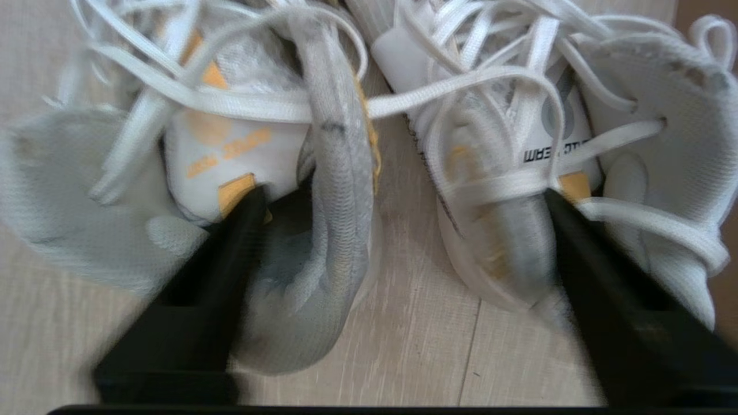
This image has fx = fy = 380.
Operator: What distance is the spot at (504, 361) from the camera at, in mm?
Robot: Seen from the camera, the spot at (504, 361) lies at a depth of 262 mm.
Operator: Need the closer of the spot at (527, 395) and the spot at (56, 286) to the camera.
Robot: Weighing the spot at (527, 395) against the spot at (56, 286) for camera distance, the nearer is the spot at (56, 286).
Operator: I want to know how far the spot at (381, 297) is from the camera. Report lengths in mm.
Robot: Relative to the camera, the spot at (381, 297) sits at a depth of 245 mm.
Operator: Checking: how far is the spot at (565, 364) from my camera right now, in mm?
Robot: From where the picture was taken, the spot at (565, 364) is about 267 mm away.
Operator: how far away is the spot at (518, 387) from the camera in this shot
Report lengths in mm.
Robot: In this image, the depth of the spot at (518, 387) is roughly 265 mm.
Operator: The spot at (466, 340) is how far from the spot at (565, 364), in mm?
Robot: The Euclidean distance from the spot at (565, 364) to the spot at (466, 340) measures 78 mm.
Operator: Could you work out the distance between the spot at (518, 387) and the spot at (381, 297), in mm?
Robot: The straight-line distance between the spot at (518, 387) and the spot at (381, 297) is 121 mm.
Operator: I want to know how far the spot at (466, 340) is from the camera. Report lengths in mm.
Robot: The z-distance from the camera to the spot at (466, 340) is 256 mm.
